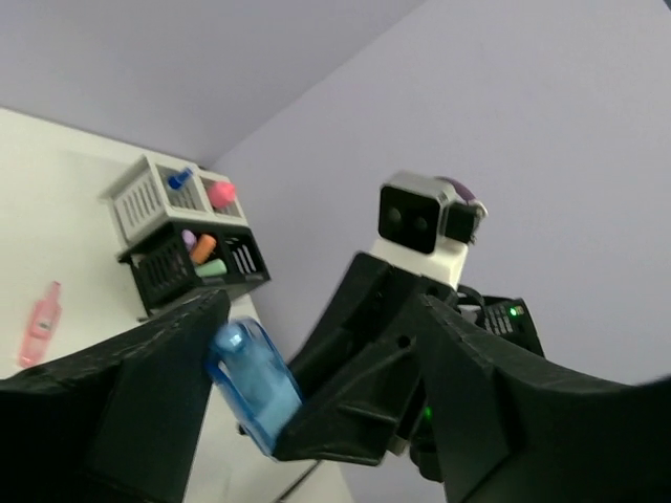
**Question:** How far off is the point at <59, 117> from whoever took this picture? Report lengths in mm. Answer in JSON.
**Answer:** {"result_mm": 667}

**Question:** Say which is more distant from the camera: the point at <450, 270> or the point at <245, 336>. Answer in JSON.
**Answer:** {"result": "point at <450, 270>"}

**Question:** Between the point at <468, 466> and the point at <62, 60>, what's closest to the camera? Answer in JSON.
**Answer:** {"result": "point at <468, 466>"}

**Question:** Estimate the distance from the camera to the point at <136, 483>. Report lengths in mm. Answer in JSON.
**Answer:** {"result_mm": 83}

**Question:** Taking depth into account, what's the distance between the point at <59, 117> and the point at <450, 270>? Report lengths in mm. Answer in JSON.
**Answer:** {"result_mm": 709}

